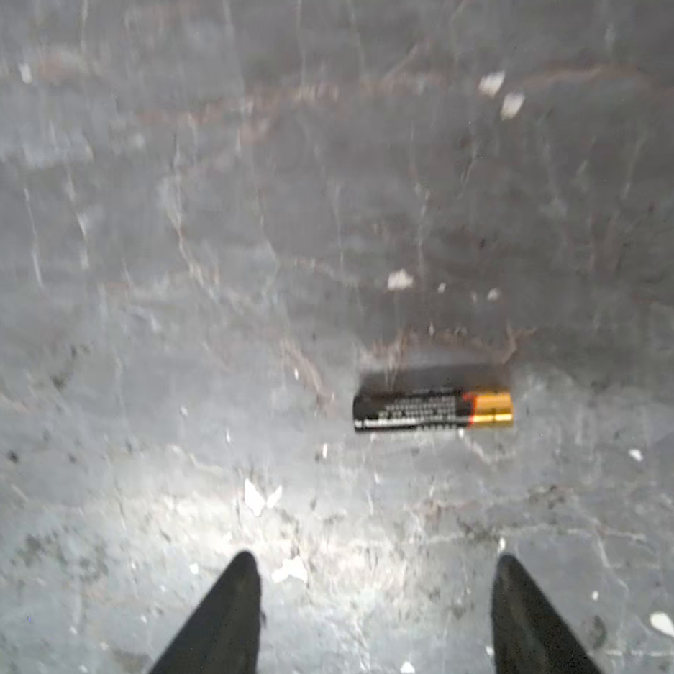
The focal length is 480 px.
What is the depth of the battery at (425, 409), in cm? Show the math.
Actual span ≈ 4.6 cm
Endpoints: (352, 412), (512, 406)
Span in the image = √((512 − 352)² + (412 − 406)²) = 160 px
Depth = focal length × actual span ÷ span in the image = 480 × 4.6 ÷ 160 = 13.8 cm
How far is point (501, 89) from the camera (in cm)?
12.7
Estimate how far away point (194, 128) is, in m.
0.134
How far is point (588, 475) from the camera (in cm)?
13.9
